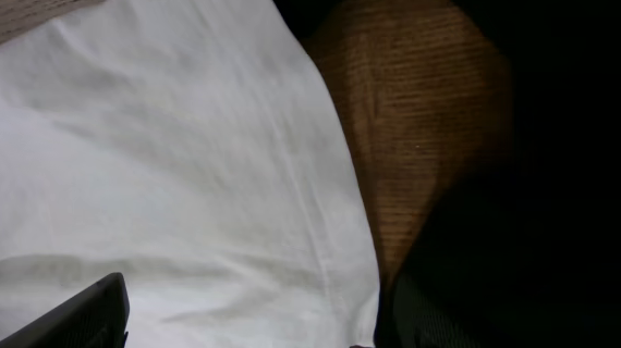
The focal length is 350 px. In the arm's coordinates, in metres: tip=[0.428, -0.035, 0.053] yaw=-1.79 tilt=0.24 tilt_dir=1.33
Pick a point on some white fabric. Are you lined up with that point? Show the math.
White fabric: at (135, 148)
Going straight down, the gripper lands at: (304, 185)
Offset right in the image ≈ -0.080 m
Offset up in the image ≈ 0.009 m
Image right, in the arm's axes = (cos(yaw), sin(yaw)) = (cos(-1.79), sin(-1.79)) = (-0.217, -0.976)
Image up, in the arm's axes = (-sin(yaw), cos(yaw)) = (0.976, -0.217)
Move = offset right × image right + offset up × image up = -0.080 × (-0.217, -0.976) + 0.009 × (0.976, -0.217) = (0.026, 0.076) m
Target = tip + move = (0.428, -0.035) + (0.026, 0.076) = (0.454, 0.041) m
Length of the move = √(0.026² + 0.076²) = 0.080 m
Lined up (within 0.02 m)? 0.080 ≥ 0.02, so no
